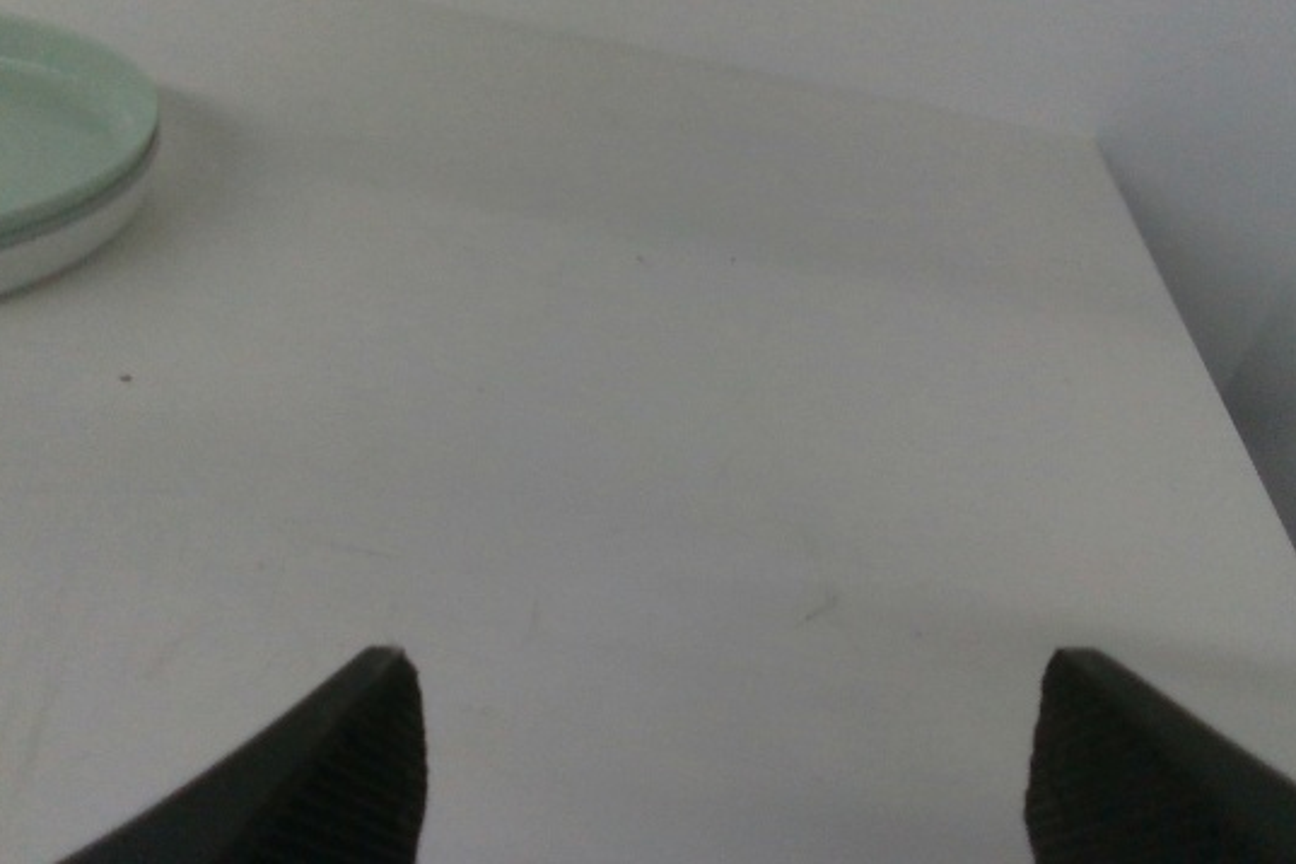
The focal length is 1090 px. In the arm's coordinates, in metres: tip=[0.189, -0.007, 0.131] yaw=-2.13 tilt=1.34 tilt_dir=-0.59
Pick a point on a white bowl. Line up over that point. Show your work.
White bowl: at (6, 257)
Going straight down, the gripper lands: below the picture
Gap right in the picture ≈ -0.210 m
Gap up in the picture ≈ 0.233 m
Picture right, in the arm's axes = (cos(yaw), sin(yaw)) = (cos(-2.13), sin(-2.13)) = (-0.531, -0.848)
Picture up, in the arm's axes = (-sin(yaw), cos(yaw)) = (0.848, -0.531)
Move = gap right * picture right + gap up * picture up = -0.210 * (-0.531, -0.848) + 0.233 * (0.848, -0.531) = (0.309, 0.054) m
Goal = tip + move = (0.189, -0.007) + (0.309, 0.054) = (0.498, 0.047) m
Distance to move = sqrt(0.309^2 + 0.054^2) = 0.314 m
Lined up to begin with (within 0.02 m)? 0.314 >= 0.02, so no
